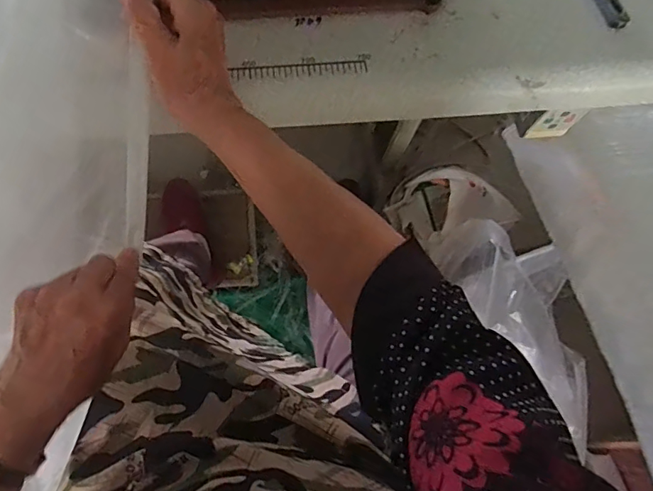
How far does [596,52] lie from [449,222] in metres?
0.56

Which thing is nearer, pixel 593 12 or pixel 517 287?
pixel 593 12

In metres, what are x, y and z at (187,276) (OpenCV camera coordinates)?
(-0.232, 0.051, 0.771)

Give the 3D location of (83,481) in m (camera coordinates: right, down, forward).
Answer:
(-0.221, 0.214, 0.414)

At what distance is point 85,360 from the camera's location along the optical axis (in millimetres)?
295

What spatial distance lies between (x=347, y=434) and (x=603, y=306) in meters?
0.40

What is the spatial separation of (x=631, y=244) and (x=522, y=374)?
473mm

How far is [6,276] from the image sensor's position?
1.045 feet

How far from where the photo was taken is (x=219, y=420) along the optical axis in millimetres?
489

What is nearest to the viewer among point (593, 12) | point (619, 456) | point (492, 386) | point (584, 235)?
point (492, 386)

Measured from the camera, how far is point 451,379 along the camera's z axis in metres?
0.26

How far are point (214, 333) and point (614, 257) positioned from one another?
0.55 meters

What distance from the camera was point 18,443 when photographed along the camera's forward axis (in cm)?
29.1

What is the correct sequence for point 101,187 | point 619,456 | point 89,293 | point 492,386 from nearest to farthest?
1. point 492,386
2. point 89,293
3. point 101,187
4. point 619,456

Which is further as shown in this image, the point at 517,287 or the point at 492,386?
the point at 517,287

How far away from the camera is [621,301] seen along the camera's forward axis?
644mm

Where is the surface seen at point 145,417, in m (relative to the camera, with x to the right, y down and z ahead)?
(-0.188, 0.177, 0.478)

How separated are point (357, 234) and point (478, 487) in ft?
0.51

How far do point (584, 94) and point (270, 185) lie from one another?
32.1 centimetres

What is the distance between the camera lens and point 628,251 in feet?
2.14

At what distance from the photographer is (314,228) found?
0.32m

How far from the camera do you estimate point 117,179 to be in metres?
0.35

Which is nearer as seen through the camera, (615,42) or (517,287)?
(615,42)
